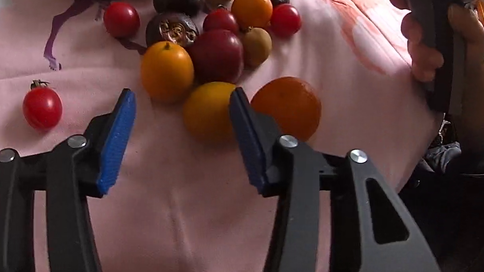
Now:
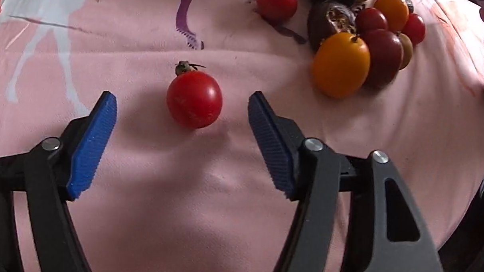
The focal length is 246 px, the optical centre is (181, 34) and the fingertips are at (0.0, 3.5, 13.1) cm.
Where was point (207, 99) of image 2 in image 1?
[46, 108]
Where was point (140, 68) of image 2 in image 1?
[17, 89]
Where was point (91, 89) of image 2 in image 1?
out of view
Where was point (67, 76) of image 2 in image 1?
out of view
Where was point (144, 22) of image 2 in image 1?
[24, 53]
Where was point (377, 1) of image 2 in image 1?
[234, 1]
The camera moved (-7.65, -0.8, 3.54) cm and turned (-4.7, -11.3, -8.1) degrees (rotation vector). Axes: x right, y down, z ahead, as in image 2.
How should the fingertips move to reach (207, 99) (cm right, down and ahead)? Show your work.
In image 1: (46, 108)
Lens distortion: too large to triangulate
Depth by eye ≈ 11.6 cm
Right of the camera = (x − centre x) × depth ÷ focal length = (207 − 181) × 11.6 ÷ 246 = 1.2 cm
Down from the camera = (y − centre y) × depth ÷ focal length = (99 − 34) × 11.6 ÷ 246 = 3.1 cm
Offset = (right, down, depth) − fingertips = (1.2, 3.1, 11.6) − (0.0, 3.5, 13.1) = (1.2, -0.4, -1.5) cm
Between the fingers? yes
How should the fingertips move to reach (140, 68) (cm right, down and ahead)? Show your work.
In image 1: (17, 89)
Lens distortion: too large to triangulate
Depth by eye ≈ 15.3 cm
Right of the camera = (x − centre x) × depth ÷ focal length = (140 − 181) × 15.3 ÷ 246 = -2.6 cm
Down from the camera = (y − centre y) × depth ÷ focal length = (68 − 34) × 15.3 ÷ 246 = 2.1 cm
Offset = (right, down, depth) − fingertips = (-2.6, 2.1, 15.3) − (0.0, 3.5, 13.1) = (-2.6, -1.4, 2.2) cm
Between the fingers? no
